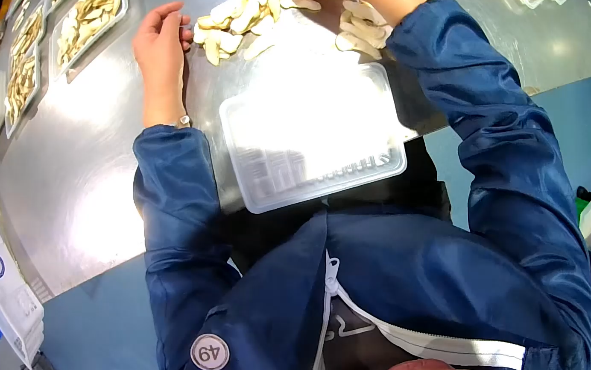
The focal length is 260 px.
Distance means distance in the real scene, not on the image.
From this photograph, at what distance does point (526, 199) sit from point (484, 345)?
13.5 centimetres

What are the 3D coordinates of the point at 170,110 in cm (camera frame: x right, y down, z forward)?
(-15.2, -8.8, 28.1)

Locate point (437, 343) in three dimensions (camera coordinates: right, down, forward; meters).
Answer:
(0.072, 0.085, 0.106)

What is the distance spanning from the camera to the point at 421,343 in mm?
112

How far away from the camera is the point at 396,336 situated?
4.90 inches

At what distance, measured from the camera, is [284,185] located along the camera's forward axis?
346 millimetres

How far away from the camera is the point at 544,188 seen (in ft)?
0.467

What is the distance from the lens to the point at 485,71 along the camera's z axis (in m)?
0.179

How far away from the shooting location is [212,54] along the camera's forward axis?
30.9cm

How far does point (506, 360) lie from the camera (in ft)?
0.270

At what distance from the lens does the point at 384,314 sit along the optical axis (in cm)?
15.3

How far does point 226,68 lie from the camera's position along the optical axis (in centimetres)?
32.2

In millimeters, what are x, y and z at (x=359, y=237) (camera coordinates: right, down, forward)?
(54, 44, 213)
